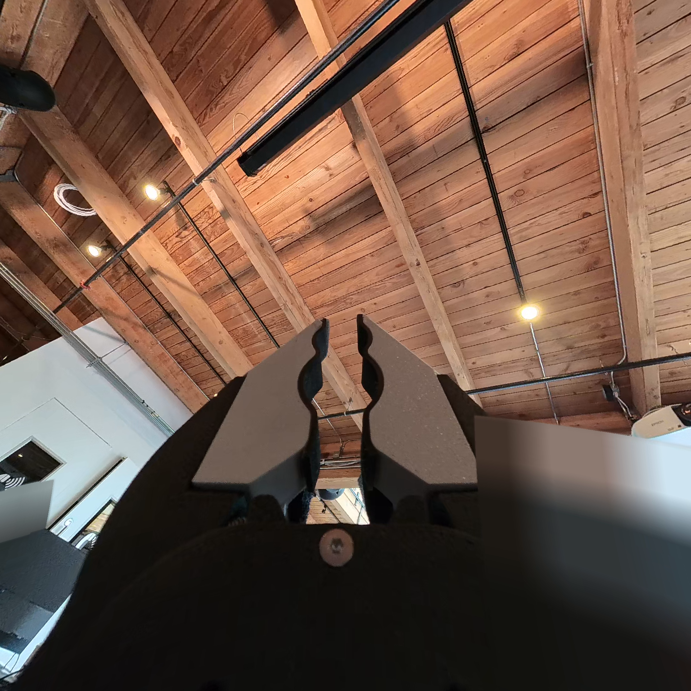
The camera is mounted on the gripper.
Question: Estimate the real-world distance between the surface at column 348, row 149 and the surface at column 147, row 189.
[A] 1.81 m
[B] 3.74 m
[C] 7.73 m
Answer: [A]

Question: From where this photo was taken, how far away is the surface at column 147, row 189?
[A] 4.74 m
[B] 2.54 m
[C] 16.55 m
[D] 8.85 m
Answer: [B]

Question: How far away does the surface at column 501, row 193 sit from the point where this was shot?
[A] 1.21 m
[B] 1.98 m
[C] 0.74 m
Answer: [B]

Question: Is the surface at column 562, row 109 further away from the camera than the surface at column 348, row 149?
[A] Yes
[B] No
Answer: [B]

Question: The surface at column 288, row 382 and the surface at column 282, row 158: which is further from the camera?
[A] the surface at column 288, row 382
[B] the surface at column 282, row 158
Answer: [B]

Question: How far back from the lens is the surface at column 212, row 438?
[A] 0.07 m
[B] 0.12 m
Answer: [A]

Question: Determine the distance from the surface at column 282, row 158 to the surface at column 501, row 193.
[A] 1.65 m
[B] 0.93 m
Answer: [A]

